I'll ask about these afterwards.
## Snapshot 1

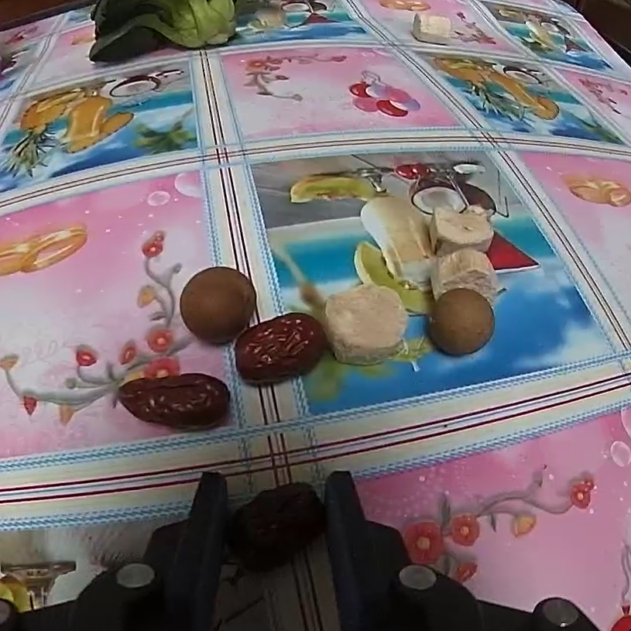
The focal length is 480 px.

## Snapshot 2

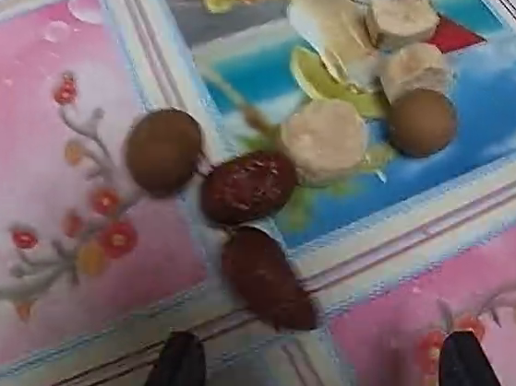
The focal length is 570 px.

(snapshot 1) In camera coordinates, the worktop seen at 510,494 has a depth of 12.5 cm.
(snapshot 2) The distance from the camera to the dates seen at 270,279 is 14.4 cm.
